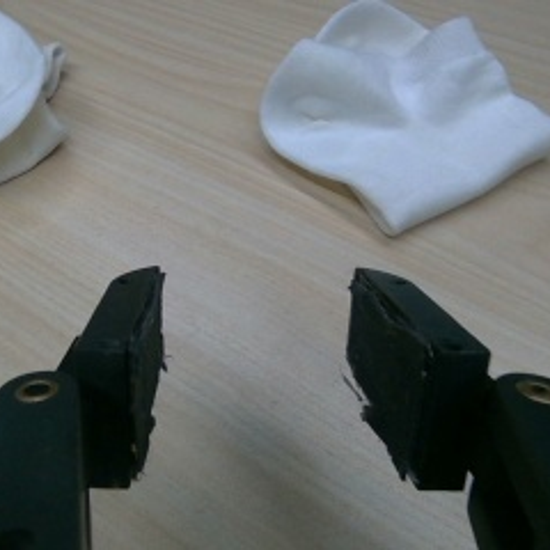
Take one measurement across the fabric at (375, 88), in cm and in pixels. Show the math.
Physical span ~ 8.8 cm
Edge pixels: (321, 31), (474, 195)
Span in the image = sqrt((474 - 321)**2 + (195 - 31)**2) = 224 px
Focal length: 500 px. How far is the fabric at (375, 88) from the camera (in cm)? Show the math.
Depth = focal length * physical span / span in the image = 500 * 8.8 / 224 = 19.6 cm
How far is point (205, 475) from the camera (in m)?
0.125
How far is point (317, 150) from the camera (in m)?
0.178
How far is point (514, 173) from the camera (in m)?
0.185
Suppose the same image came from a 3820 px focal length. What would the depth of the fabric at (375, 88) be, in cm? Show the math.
Depth = focal length * physical span / span in the image = 3820 * 8.8 / 224 = 150.1 cm
